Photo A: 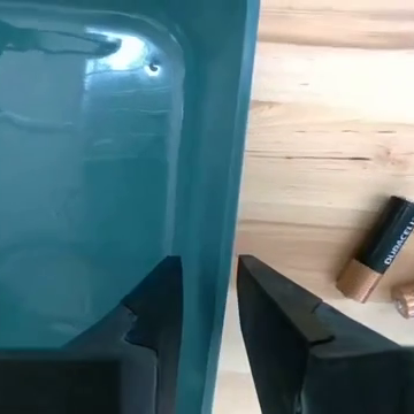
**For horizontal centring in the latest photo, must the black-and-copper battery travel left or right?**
Left

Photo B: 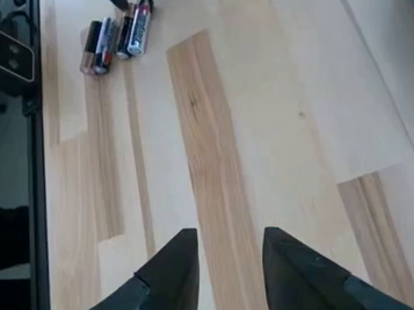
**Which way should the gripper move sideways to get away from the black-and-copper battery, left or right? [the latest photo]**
Right

